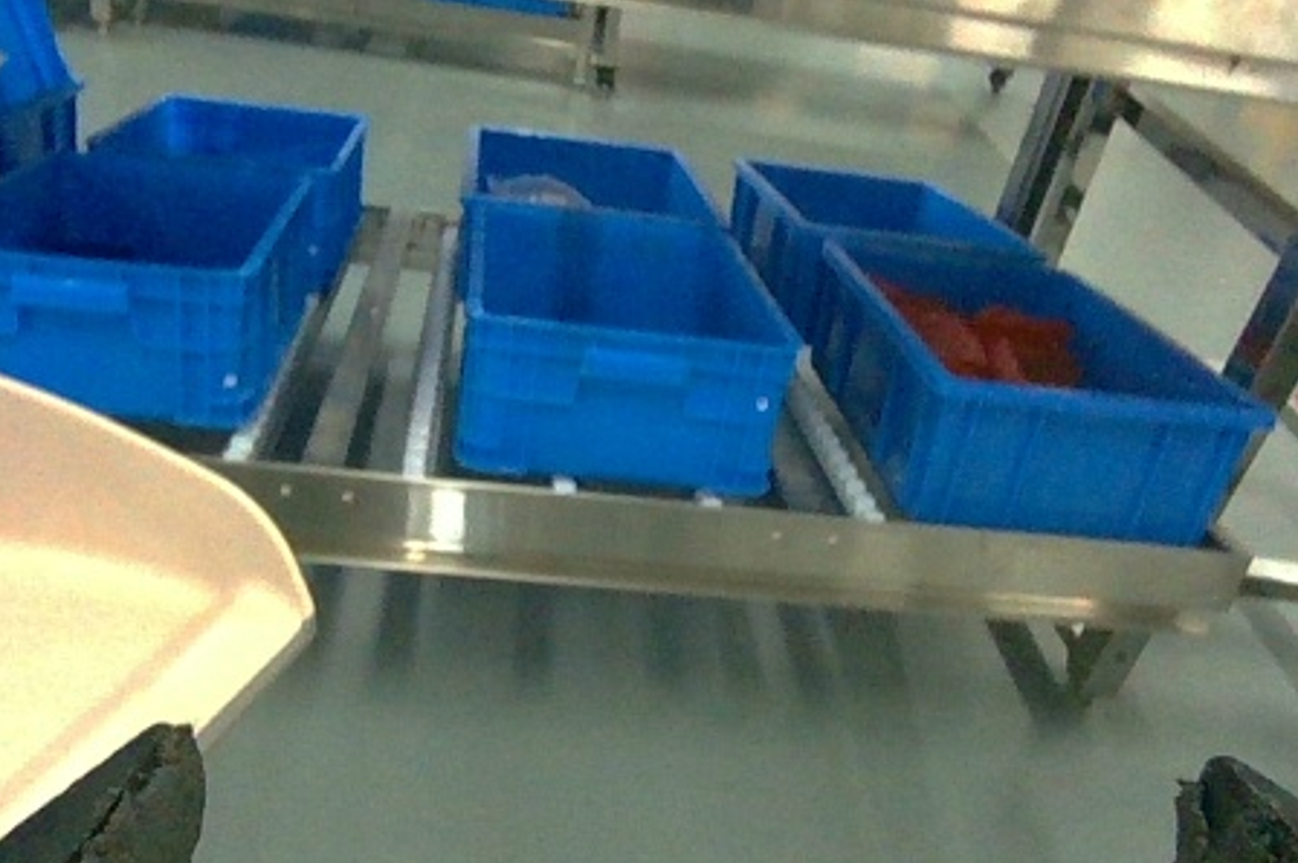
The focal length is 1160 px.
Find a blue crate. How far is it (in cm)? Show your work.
Location: (630, 354)
Edges: (464, 334), (793, 365)
Apparent size = √((793 − 464)² + (365 − 334)²) = 330 px
Real size ≈ 31.0 cm
Depth = focal length × real size / apparent size = 1160 × 31.0 / 330 = 109.0 cm
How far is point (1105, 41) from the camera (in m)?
0.91
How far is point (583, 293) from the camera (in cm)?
151.6
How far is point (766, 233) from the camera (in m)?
1.78
